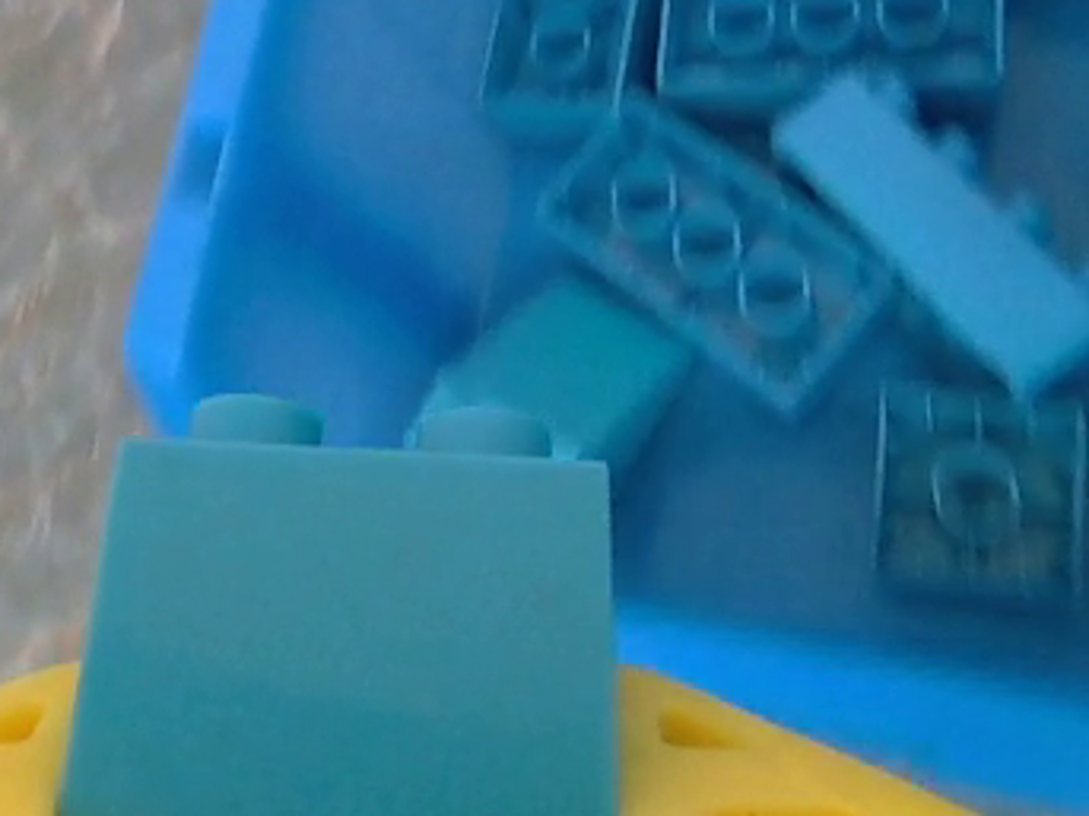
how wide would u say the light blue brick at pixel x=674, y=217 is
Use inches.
1.4

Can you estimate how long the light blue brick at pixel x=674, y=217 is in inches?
2.6

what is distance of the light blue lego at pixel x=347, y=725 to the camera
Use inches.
2.8

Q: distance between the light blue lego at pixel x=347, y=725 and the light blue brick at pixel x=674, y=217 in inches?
7.4

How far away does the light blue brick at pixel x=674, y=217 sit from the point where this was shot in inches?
9.6

